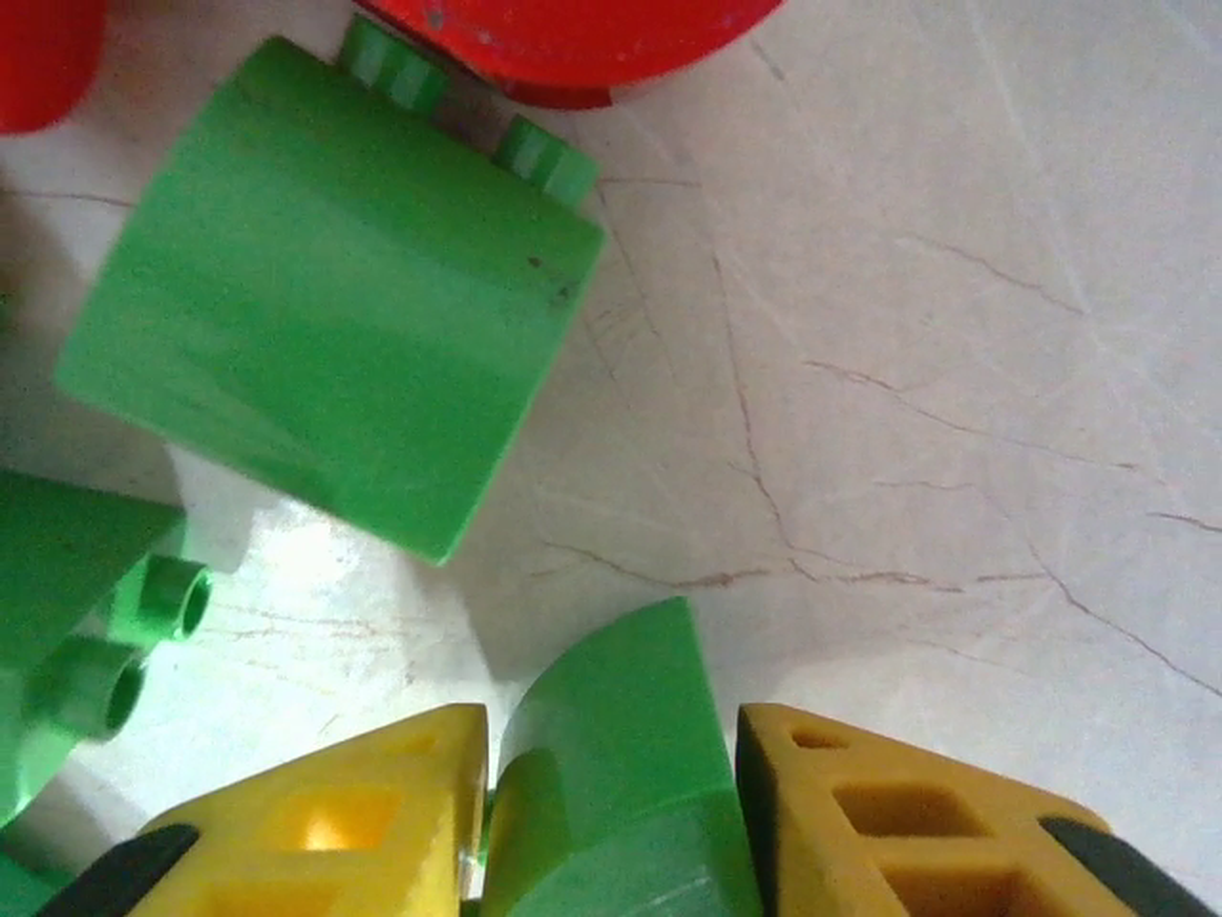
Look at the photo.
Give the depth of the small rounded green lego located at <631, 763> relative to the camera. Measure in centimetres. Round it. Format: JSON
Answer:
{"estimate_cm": 8}
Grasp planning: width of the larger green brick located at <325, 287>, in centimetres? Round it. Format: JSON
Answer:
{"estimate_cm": 3}
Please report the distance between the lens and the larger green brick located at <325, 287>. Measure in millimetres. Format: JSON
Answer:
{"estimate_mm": 56}
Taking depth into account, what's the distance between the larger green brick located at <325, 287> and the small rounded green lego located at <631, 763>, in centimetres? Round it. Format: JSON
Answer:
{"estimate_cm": 5}
